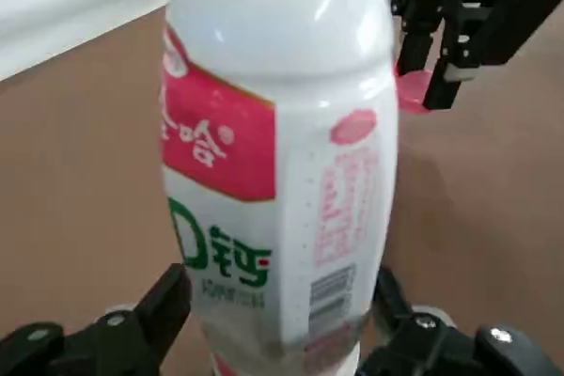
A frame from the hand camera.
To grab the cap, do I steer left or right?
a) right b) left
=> a)
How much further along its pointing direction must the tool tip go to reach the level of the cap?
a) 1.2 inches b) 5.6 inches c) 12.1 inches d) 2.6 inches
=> b)
